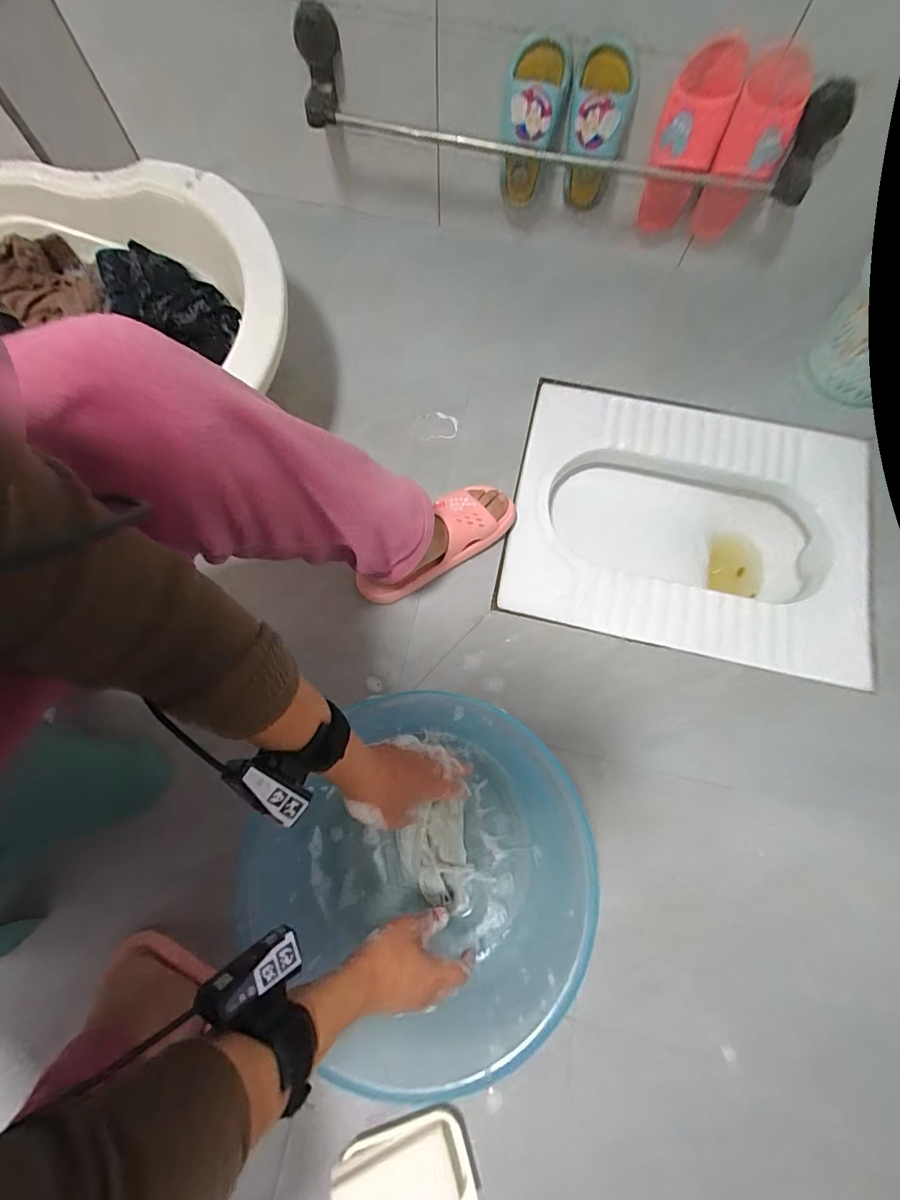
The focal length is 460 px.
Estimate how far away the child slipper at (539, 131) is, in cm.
67.8
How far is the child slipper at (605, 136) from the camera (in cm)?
68.0
